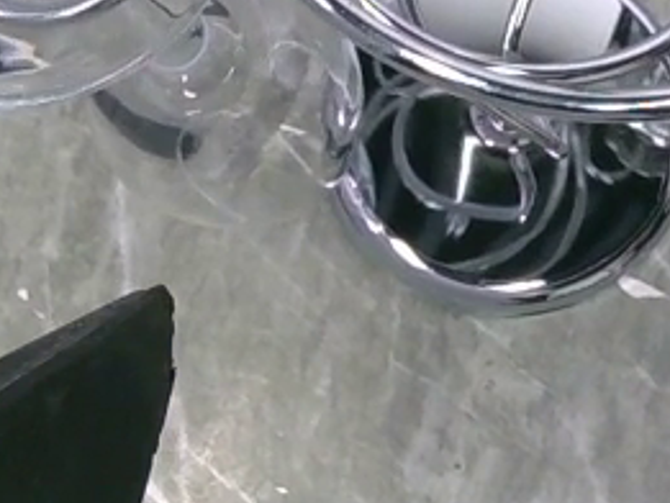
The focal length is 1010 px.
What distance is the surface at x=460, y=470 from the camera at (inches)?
14.7 inches.
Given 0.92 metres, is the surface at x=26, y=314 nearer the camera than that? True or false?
True.
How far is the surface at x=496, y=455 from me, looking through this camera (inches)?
14.7 inches.
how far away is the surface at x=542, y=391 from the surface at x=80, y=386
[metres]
0.276 metres.
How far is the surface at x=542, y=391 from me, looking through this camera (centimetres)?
37.6 centimetres.
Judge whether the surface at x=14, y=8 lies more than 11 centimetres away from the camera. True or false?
True.
